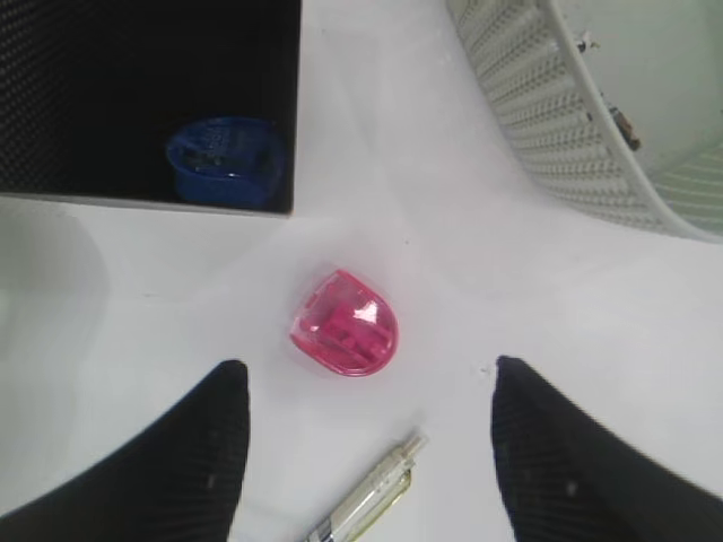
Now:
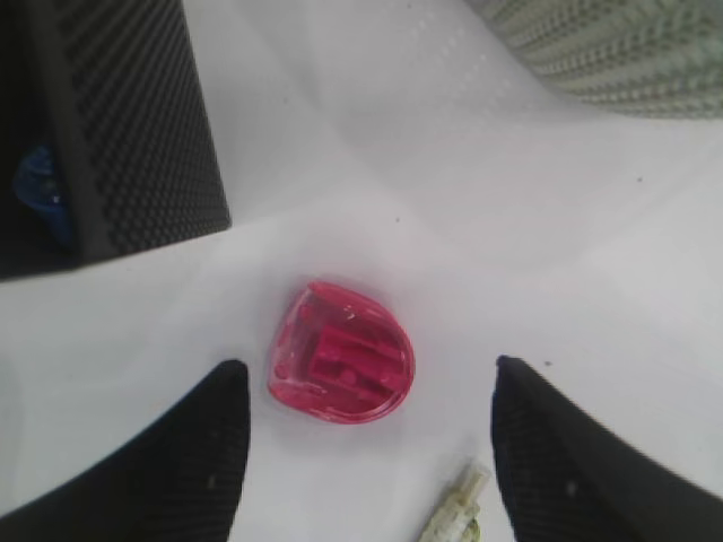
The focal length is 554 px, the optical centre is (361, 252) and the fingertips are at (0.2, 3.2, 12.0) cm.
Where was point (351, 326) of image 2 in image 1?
[359, 307]
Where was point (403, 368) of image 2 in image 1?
[389, 345]
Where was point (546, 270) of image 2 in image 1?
[503, 303]
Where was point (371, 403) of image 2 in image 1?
[360, 364]
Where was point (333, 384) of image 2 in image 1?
[337, 344]
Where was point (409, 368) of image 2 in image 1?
[393, 346]
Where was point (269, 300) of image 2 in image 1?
[305, 274]
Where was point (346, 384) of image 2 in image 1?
[346, 346]
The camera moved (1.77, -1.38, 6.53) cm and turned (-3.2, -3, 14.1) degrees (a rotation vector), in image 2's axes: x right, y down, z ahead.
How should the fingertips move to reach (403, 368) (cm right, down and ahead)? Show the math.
Match in image 1: (389, 345)
Lens distortion: small
With the camera's turn undone = (389, 345) rotated by (3.2, 3, -14.1) degrees = (436, 301)
Shift in y = 301 - 368 = -67 px
Pixels from centre = 301 - 252 = 49 px
Depth = (focal length * move down - pixels from centre * move ahead) / shift = (554 * (-1.38) - 49 * 6.53) / (-67) = (-764.52 - 319.97) / (-67) = -1084.49 / (-67) = 16.2 cm
Right of the camera = (x - centre x) * depth / focal length = (403 - 361) * 16.2 / 554 = 1.2 cm
Down from the camera = (y - centre y) * depth / focal length = (368 - 252) * 16.2 / 554 = 3.4 cm
Offset = (right, down, depth) - fingertips = (1.2, 3.4, 16.2) - (0.2, 3.2, 12.0) = (1.0, 0.2, 4.2) cm
Between the fingers? no
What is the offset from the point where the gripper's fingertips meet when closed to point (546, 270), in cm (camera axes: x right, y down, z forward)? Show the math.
Match in image 1: (503, 303)
Lens distortion: small
With the camera's turn undone = (503, 303) rotated by (3.2, 3, -14.1) degrees = (538, 233)
Shift in y = 233 - 270 = -37 px
Pixels from centre = 233 - 252 = -19 px
Depth = (focal length * move down - pixels from centre * move ahead) / shift = (554 * (-1.38) - (-19) * 6.53) / (-37) = (-764.52 - (-124.07)) / (-37) = -640.45 / (-37) = 17.3 cm
Right of the camera = (x - centre x) * depth / focal length = (546 - 361) * 17.3 / 554 = 5.8 cm
Down from the camera = (y - centre y) * depth / focal length = (270 - 252) * 17.3 / 554 = 0.6 cm
Offset = (right, down, depth) - fingertips = (5.8, 0.6, 17.3) - (0.2, 3.2, 12.0) = (5.6, -2.6, 5.3) cm
Between the fingers? no
